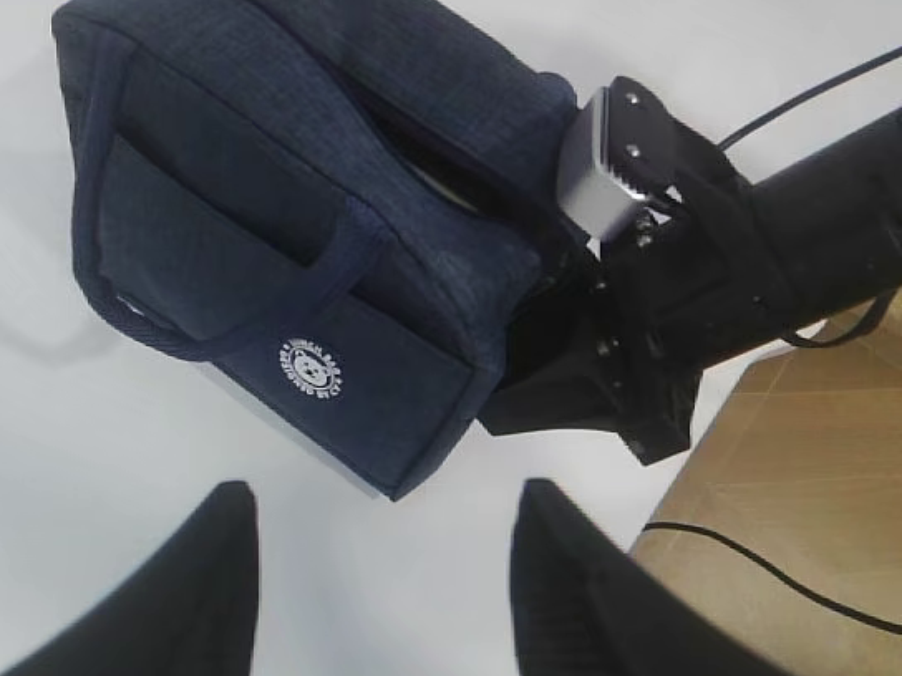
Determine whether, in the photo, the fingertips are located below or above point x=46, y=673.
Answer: above
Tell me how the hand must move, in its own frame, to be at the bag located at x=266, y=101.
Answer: left: 3.6 cm, then up: 4.9 cm, then forward: 16.0 cm
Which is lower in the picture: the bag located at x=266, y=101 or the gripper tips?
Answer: the gripper tips
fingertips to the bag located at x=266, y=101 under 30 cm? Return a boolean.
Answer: true
